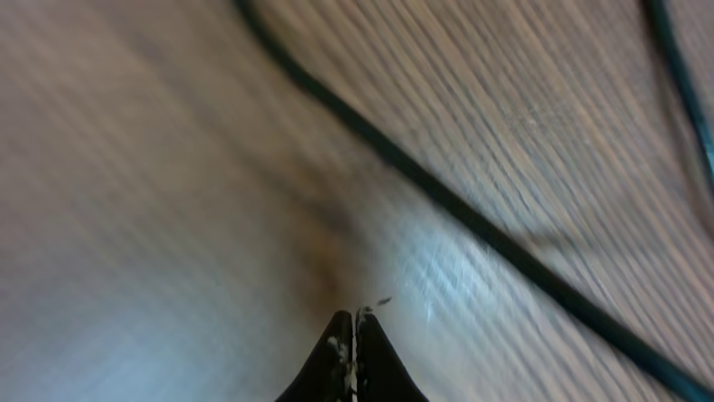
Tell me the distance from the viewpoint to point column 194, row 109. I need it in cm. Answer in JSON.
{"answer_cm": 10.5}
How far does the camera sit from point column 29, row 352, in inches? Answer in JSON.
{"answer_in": 4.2}
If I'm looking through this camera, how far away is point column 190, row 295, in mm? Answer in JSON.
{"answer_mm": 111}
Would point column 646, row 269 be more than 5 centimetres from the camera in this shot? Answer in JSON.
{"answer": true}
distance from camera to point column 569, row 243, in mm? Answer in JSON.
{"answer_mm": 123}
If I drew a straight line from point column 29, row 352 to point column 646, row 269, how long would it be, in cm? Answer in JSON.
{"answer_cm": 20.3}
